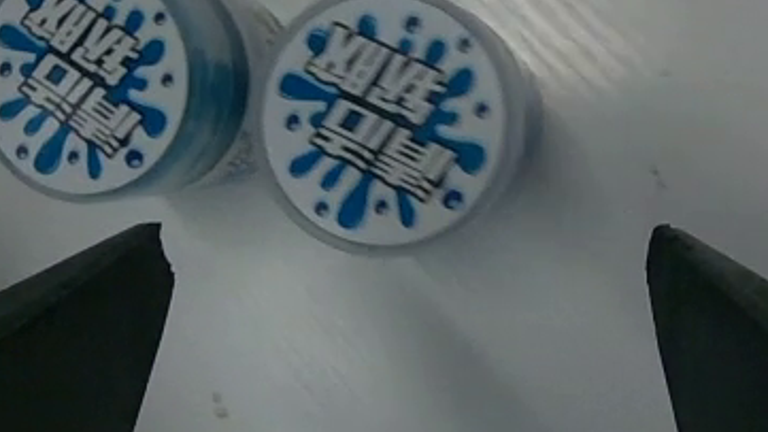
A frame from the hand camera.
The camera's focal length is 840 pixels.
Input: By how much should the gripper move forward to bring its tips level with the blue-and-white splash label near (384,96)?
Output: 0.050 metres.
